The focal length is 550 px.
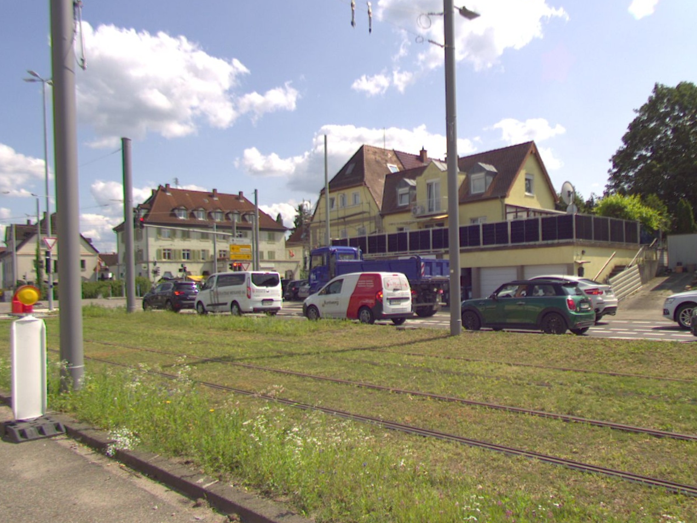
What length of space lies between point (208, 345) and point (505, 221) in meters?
23.2

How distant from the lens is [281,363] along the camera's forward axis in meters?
11.3

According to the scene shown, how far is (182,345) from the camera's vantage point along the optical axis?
1550 cm

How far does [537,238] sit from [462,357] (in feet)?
55.4

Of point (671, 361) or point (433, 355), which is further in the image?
point (433, 355)

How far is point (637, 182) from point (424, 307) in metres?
25.7

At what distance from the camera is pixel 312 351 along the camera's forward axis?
13090 millimetres

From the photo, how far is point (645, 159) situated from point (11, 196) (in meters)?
40.0

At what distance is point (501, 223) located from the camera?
33467 mm

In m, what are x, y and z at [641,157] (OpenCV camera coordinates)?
(22.33, -7.69, 39.72)

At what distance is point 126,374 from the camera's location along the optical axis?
10594 millimetres

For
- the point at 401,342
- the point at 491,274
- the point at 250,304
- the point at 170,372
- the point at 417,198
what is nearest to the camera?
the point at 170,372

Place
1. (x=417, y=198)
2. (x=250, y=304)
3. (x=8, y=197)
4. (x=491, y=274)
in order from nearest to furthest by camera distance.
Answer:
(x=250, y=304) < (x=8, y=197) < (x=491, y=274) < (x=417, y=198)

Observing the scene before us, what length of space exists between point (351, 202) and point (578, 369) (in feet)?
121

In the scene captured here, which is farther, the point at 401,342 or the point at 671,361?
the point at 401,342

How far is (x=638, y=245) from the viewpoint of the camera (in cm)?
2903

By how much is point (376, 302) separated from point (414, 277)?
4644 mm

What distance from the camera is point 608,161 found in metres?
44.7

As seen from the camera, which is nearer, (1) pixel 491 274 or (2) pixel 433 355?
(2) pixel 433 355

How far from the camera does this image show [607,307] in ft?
56.4

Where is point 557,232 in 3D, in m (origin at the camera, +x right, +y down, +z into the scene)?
(9.96, -1.34, 25.14)

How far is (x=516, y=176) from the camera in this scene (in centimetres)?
3376

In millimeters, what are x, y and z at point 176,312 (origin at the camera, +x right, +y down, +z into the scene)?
(-8551, 2527, 28451)
